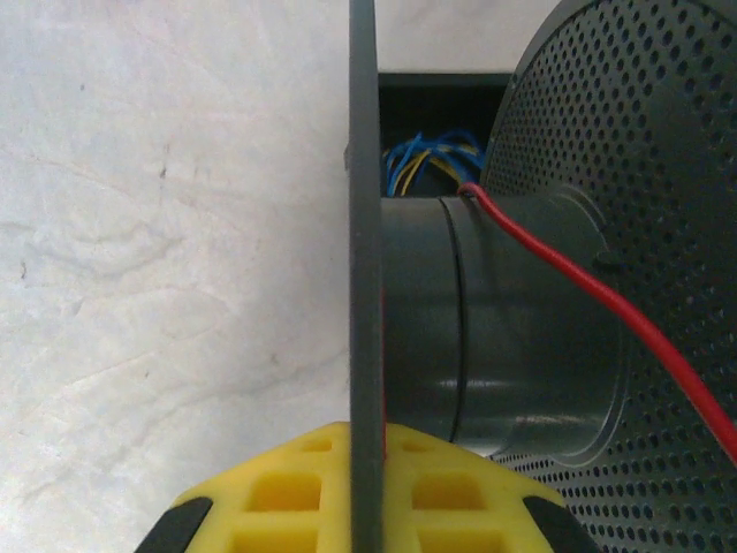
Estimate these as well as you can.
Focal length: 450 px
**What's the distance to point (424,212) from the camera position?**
5.0 in

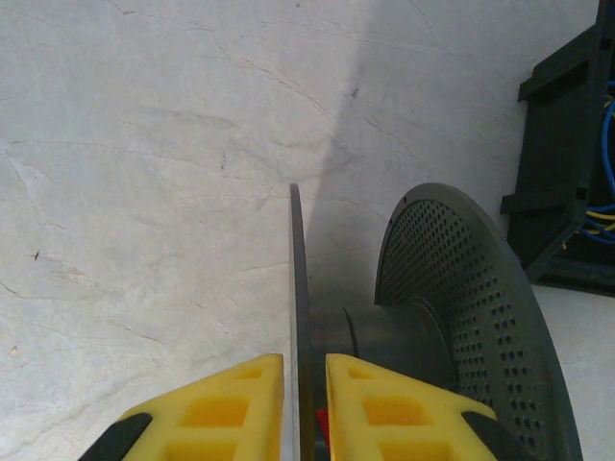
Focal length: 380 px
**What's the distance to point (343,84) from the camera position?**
11.4 in

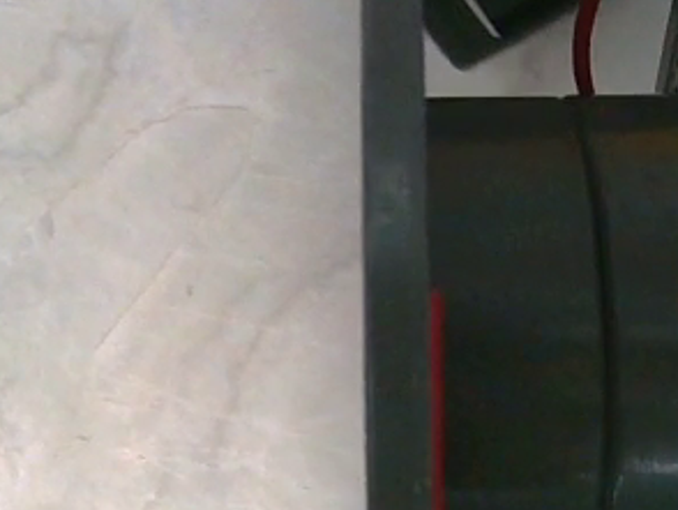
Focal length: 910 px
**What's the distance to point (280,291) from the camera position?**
13.1 in

